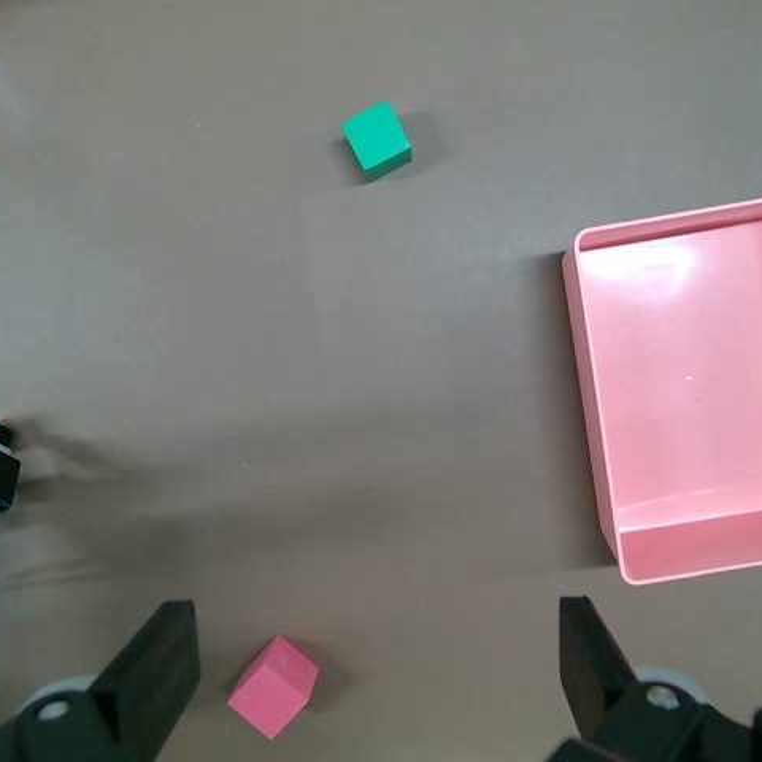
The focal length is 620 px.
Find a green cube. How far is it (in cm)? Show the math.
Pixel: (375, 134)
Edge pixels: (355, 152), (402, 128)
Apparent size = √((402 − 355)² + (152 − 128)²) = 53 px
Real size ≈ 4.8 cm
Distance = focal length × real size / apparent size = 620 × 4.8 / 53 = 56.2 cm
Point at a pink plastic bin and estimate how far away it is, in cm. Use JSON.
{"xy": [721, 326], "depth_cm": 62.3}
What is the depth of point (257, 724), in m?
0.623
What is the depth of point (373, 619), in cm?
66.7
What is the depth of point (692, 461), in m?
0.638
